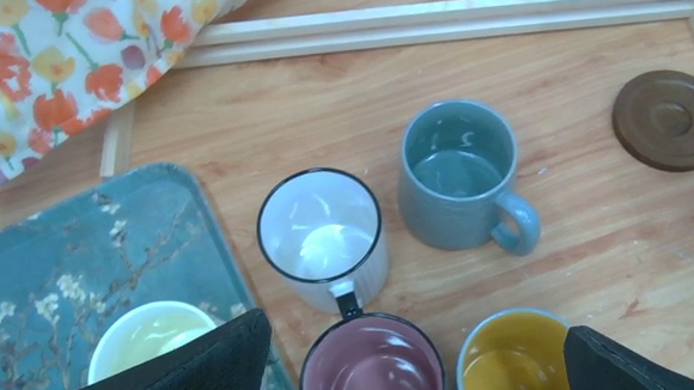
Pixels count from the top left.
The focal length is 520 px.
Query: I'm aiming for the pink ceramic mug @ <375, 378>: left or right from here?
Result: Left
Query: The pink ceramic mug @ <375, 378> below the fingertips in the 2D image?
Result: Yes
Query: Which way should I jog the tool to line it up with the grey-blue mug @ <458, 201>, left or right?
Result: Right
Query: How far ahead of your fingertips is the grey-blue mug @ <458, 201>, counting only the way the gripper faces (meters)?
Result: Roughly 0.201 meters
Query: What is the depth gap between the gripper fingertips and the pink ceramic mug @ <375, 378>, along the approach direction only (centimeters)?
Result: Roughly 11.4 centimeters
